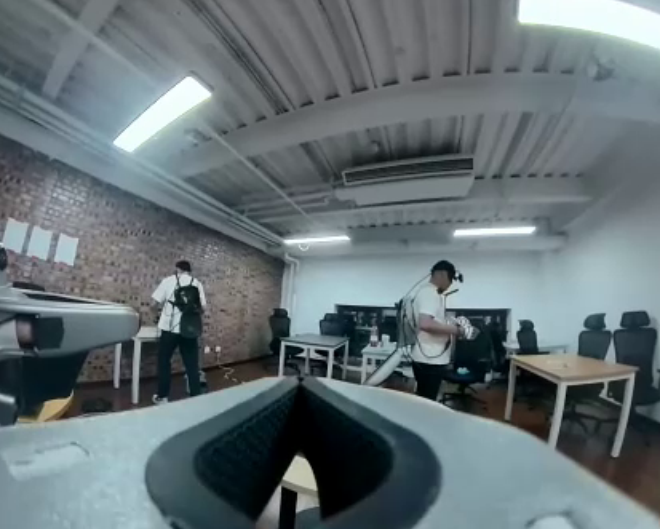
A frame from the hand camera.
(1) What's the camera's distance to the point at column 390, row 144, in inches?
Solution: 97.9 in
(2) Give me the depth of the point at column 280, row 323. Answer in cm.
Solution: 451.0 cm
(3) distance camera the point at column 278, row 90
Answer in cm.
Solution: 177.9 cm
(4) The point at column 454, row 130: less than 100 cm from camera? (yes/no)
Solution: No
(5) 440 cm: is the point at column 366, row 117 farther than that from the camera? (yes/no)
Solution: No
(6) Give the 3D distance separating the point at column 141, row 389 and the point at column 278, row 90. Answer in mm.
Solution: 3500 mm
